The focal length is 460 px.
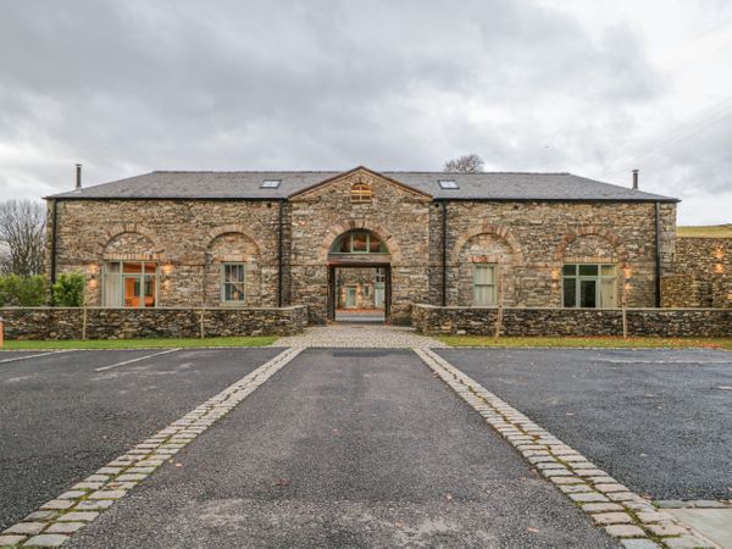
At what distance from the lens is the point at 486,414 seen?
5457mm

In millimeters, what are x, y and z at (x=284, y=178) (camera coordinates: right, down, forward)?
(-4119, -4863, 23531)

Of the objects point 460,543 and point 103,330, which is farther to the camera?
point 103,330

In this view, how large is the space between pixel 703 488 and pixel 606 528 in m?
1.20

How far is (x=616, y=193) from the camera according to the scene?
2103 centimetres

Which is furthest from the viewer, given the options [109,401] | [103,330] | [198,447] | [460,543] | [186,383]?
[103,330]

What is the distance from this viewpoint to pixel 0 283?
67.2ft

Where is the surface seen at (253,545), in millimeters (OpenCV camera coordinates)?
(-623, 1497, 2557)

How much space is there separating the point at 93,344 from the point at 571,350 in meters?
13.2

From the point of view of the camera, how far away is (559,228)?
20.3 metres

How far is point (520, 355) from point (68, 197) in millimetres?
19367

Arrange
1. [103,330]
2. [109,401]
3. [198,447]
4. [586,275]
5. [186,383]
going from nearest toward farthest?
[198,447] → [109,401] → [186,383] → [103,330] → [586,275]

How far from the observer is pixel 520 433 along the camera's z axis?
469cm

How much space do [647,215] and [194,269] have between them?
65.3ft

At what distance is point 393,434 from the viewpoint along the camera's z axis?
466 cm

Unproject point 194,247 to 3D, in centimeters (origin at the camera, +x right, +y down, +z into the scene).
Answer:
(-745, -119, 2016)

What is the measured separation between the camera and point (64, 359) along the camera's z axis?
33.7ft

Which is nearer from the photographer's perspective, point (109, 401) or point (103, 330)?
point (109, 401)

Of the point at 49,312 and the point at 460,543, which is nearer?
the point at 460,543

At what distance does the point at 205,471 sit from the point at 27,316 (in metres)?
14.9

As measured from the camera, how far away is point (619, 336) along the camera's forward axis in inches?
588

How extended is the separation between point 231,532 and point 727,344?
15298 mm

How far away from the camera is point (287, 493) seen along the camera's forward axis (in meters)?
3.26
